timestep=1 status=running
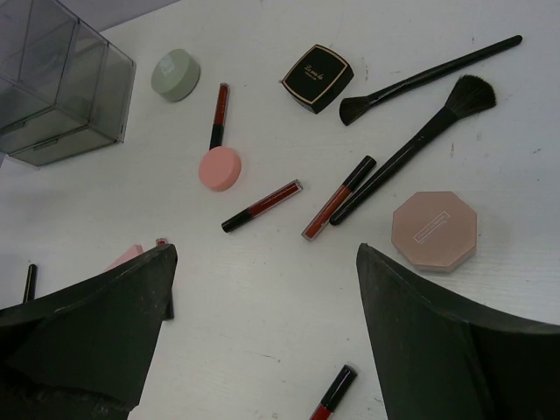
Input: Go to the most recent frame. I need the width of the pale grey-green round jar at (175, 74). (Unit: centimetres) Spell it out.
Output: Seven centimetres
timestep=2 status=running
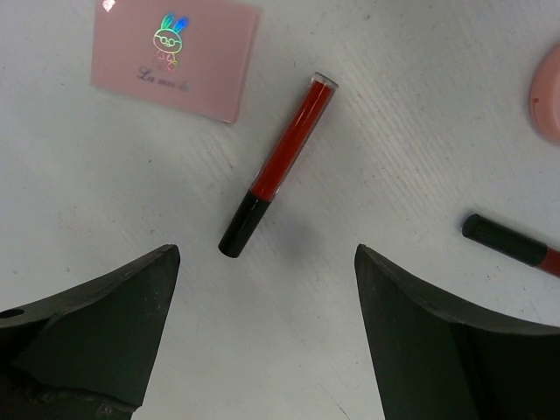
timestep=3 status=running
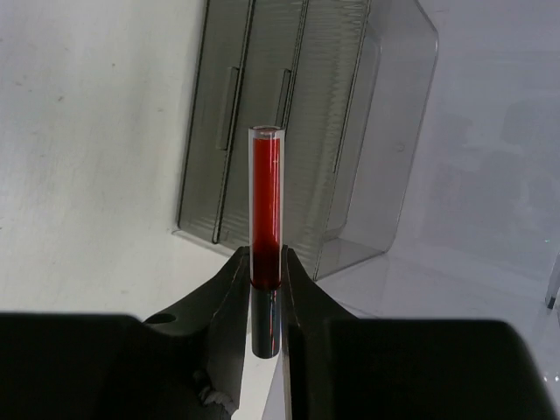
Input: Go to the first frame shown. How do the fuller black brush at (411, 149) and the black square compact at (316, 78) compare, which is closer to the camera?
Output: The fuller black brush
